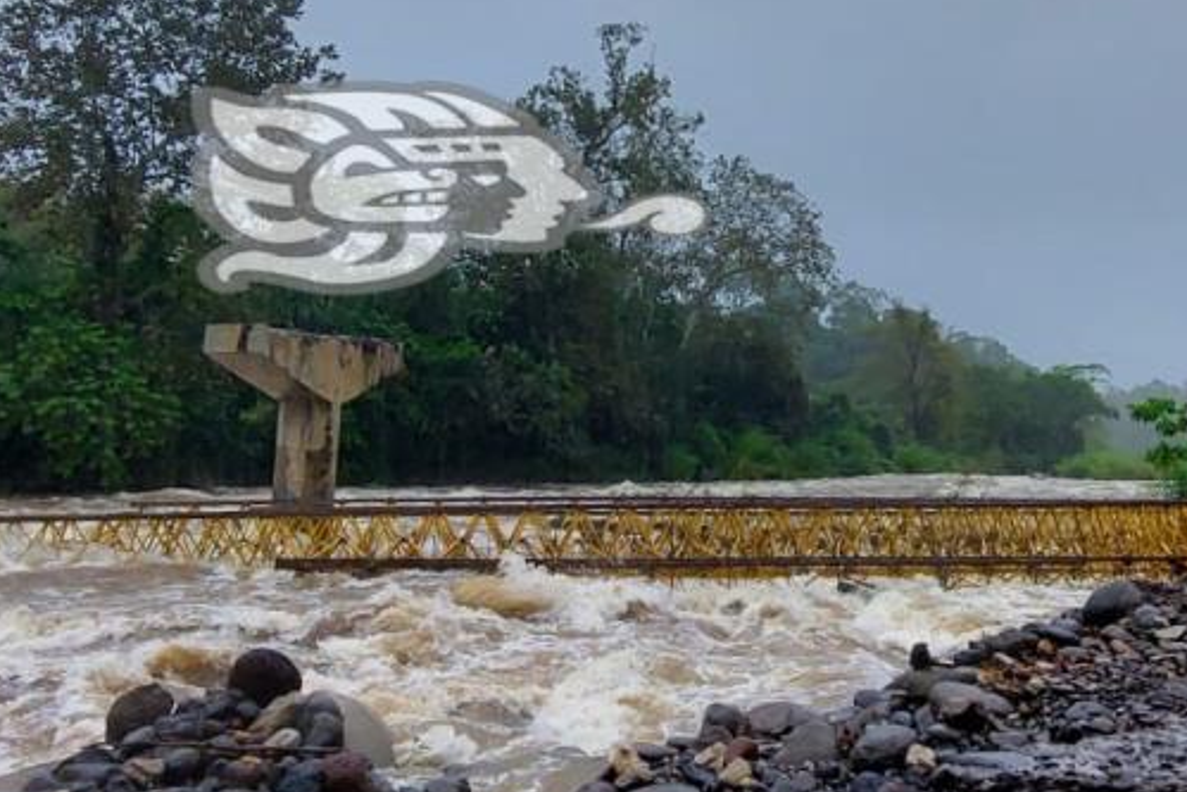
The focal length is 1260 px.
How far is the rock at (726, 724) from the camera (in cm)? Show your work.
Endpoints: (700, 722), (748, 722)
Physical span ≈ 20.8 cm
Span in the image = 748 − 700 = 48 px
Distance from the camera = focal length × physical span / span in the image = 1260 × 20.8 / 48 = 546.0 cm
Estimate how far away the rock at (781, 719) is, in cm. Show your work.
Endpoints: (747, 722), (817, 714)
Physical span ≈ 29.7 cm
Span in the image = √((817 − 747)² + (722 − 714)²) = 70 px
Distance from the camera = focal length × physical span / span in the image = 1260 × 29.7 / 70 = 534.6 cm
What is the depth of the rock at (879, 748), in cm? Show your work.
Endpoints: (852, 744), (913, 744)
Physical span ≈ 22.2 cm
Span in the image = 913 − 852 = 61 px
Distance from the camera = focal length × physical span / span in the image = 1260 × 22.2 / 61 = 458.6 cm
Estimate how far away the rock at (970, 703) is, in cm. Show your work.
Endpoints: (928, 694), (1011, 709)
Physical span ≈ 33.3 cm
Span in the image = √((1011 − 928)² + (709 − 694)²) = 84 px
Distance from the camera = focal length × physical span / span in the image = 1260 × 33.3 / 84 = 499.5 cm
